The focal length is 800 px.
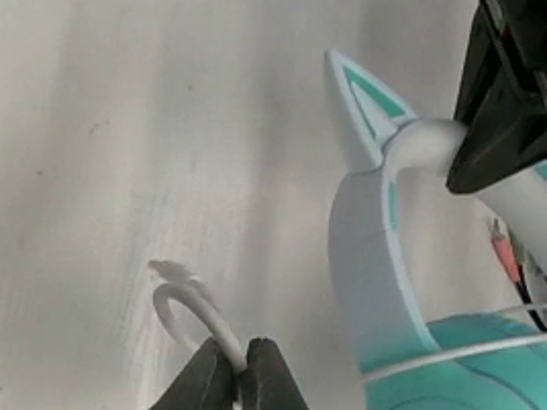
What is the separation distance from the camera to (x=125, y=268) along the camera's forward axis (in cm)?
37.9

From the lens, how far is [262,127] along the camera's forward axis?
0.428 meters

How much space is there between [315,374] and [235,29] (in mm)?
189

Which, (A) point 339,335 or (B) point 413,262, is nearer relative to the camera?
(A) point 339,335

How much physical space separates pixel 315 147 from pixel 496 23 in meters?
0.154

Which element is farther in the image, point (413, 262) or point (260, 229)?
point (413, 262)

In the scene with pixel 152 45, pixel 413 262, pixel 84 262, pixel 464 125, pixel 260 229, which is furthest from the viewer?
pixel 413 262

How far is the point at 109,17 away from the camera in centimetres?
38.4

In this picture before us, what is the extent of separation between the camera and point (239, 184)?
418 mm

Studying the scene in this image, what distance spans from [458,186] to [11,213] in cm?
19.8

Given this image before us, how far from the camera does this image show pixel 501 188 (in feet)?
1.208

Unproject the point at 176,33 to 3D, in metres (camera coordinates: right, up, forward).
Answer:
(-0.048, 0.084, 0.403)

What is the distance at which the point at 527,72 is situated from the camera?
29.2cm

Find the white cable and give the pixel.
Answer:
[192, 315]

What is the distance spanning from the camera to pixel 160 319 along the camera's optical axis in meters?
0.379

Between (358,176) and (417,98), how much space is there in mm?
216

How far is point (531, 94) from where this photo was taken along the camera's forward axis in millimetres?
288

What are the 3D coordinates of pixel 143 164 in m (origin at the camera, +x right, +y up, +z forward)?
(-0.062, 0.019, 0.388)
